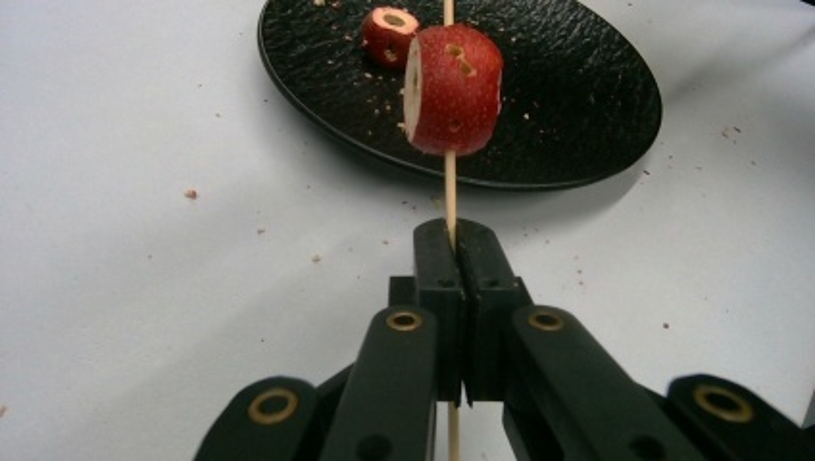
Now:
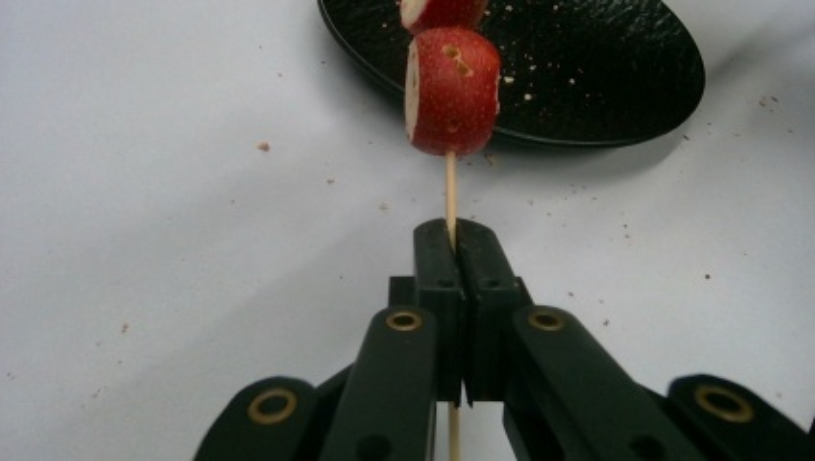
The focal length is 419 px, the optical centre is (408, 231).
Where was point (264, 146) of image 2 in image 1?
[191, 194]
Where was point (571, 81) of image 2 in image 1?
[526, 116]
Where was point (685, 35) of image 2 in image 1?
[642, 67]
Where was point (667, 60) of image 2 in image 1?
[625, 93]
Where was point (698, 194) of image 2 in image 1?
[658, 234]
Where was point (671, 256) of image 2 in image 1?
[629, 303]
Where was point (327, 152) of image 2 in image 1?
[260, 199]
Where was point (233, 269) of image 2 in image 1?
[141, 336]
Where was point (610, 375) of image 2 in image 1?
on the gripper
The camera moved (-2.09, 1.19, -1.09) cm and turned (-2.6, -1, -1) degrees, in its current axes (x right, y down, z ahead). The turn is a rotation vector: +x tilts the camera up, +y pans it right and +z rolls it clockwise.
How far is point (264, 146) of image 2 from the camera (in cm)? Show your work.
Same point in image 1: (191, 194)
Lens distortion: small
Corrected for the turn = (191, 194) rotated by (2.6, 1, 1) degrees = (200, 171)
Disparity in x = 200 - 264 = -64 px
Pixels from centre = 200 - 408 = -208 px
Depth = (focal length * move right - pixels from centre * move ahead) / disparity = (419 * (-2.09) - (-208) * (-1.09)) / (-64) = (-875.71 - 226.72) / (-64) = -1102.43 / (-64) = 17.2 cm
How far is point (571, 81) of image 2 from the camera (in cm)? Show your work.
Same point in image 1: (526, 116)
Lens distortion: small
Corrected for the turn = (526, 116) rotated by (2.6, 1, 1) degrees = (538, 97)
Disparity in x = 538 - 571 = -33 px
Pixels from centre = 538 - 408 = 130 px
Depth = (focal length * move right - pixels from centre * move ahead) / disparity = (419 * (-2.09) - 130 * (-1.09)) / (-33) = (-875.71 - (-141.7)) / (-33) = -734.01 / (-33) = 22.2 cm
